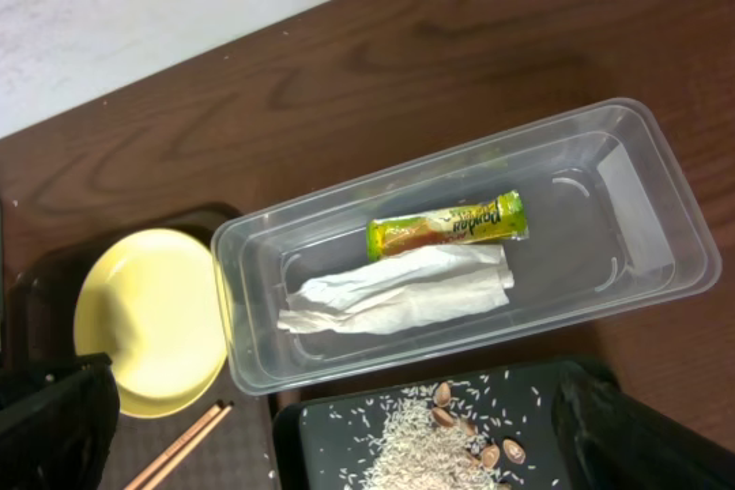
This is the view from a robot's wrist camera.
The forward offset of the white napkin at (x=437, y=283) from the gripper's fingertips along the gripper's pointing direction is 242 mm.
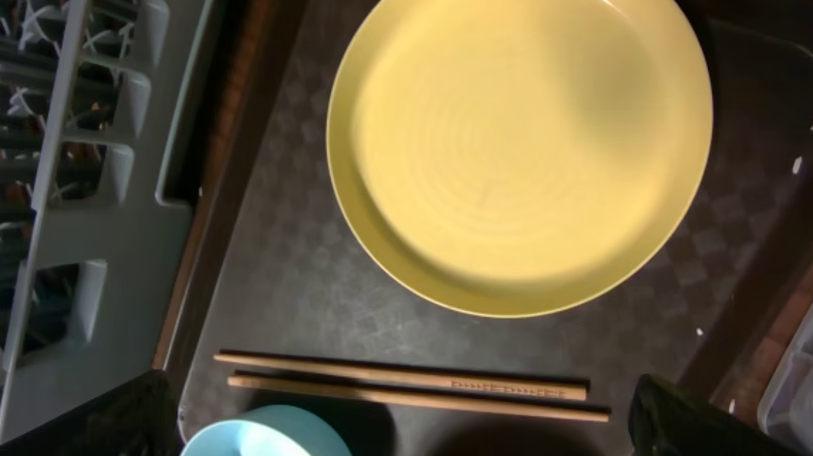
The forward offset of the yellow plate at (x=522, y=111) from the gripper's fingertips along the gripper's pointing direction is 176 mm.
